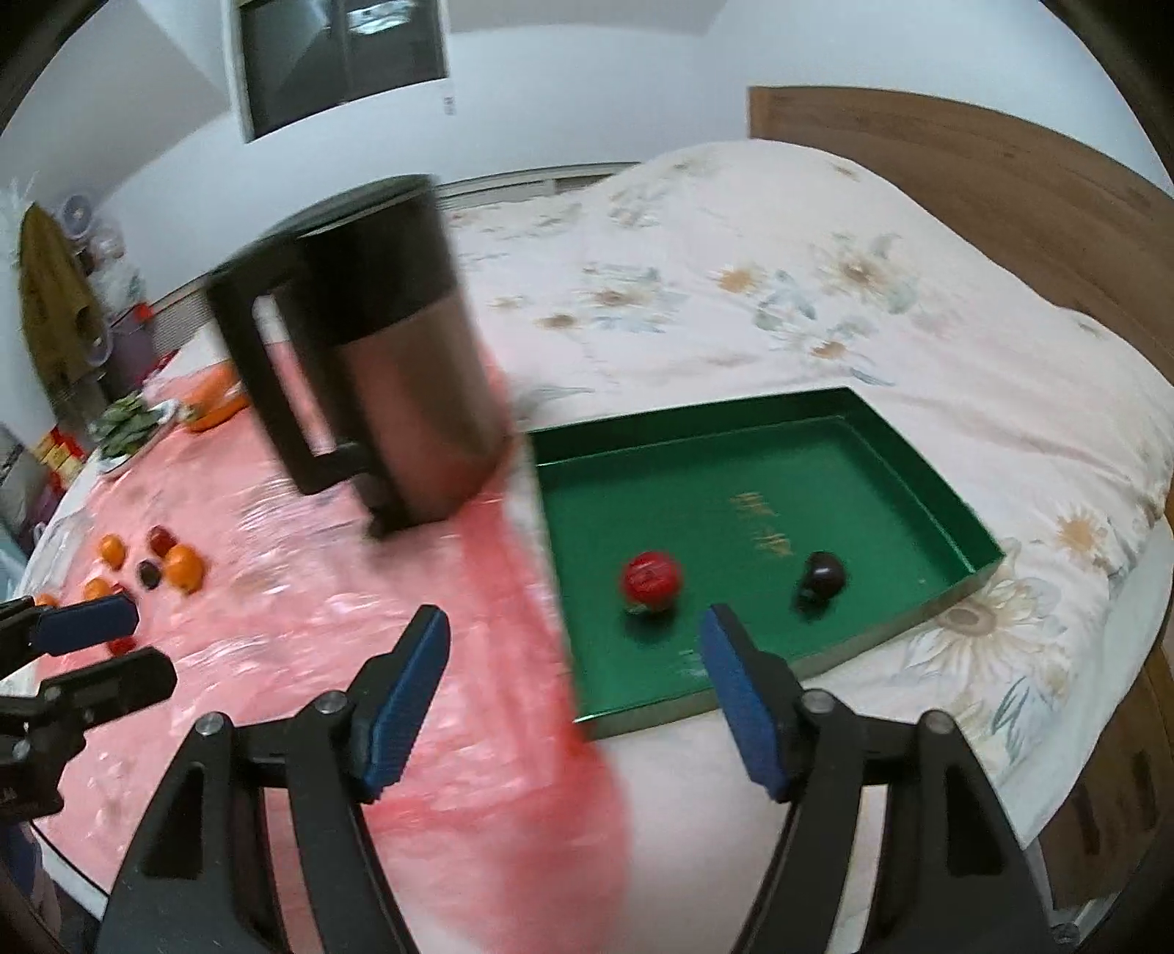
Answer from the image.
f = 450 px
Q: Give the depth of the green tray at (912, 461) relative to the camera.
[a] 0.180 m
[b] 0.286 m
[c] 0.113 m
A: b
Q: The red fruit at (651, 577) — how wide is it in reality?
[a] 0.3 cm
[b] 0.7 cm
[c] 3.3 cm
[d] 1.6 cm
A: c
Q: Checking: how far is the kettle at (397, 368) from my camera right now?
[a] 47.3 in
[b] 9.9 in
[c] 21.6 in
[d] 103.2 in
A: b
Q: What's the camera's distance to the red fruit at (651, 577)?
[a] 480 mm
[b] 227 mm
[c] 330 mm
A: b
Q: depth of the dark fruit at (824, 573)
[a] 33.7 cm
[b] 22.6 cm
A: b
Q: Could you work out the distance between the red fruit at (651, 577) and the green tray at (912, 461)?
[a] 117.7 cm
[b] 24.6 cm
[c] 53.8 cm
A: b
